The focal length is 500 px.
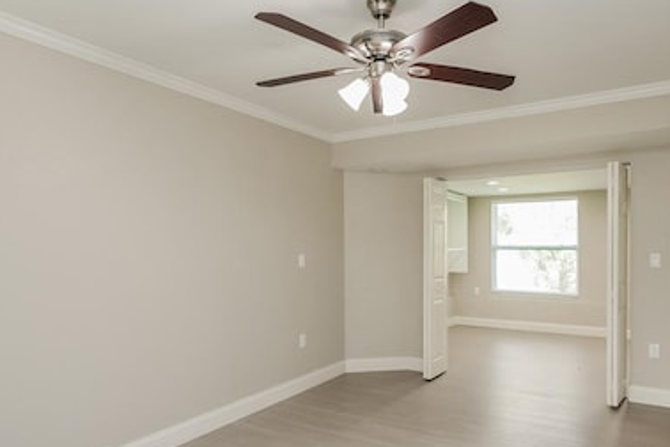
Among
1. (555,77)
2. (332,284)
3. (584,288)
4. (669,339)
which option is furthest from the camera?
(584,288)

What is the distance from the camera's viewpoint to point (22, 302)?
263 cm

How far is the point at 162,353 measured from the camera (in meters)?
3.31

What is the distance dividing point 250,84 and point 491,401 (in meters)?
3.22

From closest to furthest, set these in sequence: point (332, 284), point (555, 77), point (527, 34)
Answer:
point (527, 34) → point (555, 77) → point (332, 284)

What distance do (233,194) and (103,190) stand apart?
1049 millimetres

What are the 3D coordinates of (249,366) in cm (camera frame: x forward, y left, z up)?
(398, 69, -117)

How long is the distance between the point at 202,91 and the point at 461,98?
74.2 inches

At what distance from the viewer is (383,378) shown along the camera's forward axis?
492cm

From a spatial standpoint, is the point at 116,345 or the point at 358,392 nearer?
the point at 116,345

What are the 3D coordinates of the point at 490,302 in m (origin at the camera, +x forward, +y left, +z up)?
(8.23, -2.65, -1.36)

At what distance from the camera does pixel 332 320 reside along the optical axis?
16.4 ft

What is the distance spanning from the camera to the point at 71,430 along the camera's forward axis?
2.78 metres

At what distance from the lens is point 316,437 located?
11.2ft

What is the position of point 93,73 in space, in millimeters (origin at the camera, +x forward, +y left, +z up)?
(3053, 1384, 845)

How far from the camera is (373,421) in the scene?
3.71m

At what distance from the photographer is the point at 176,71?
338cm

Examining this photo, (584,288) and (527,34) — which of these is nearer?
(527,34)

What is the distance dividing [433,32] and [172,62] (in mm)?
1865

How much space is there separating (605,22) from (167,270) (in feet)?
9.70

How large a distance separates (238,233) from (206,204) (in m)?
0.38

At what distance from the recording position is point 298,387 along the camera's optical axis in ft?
14.6
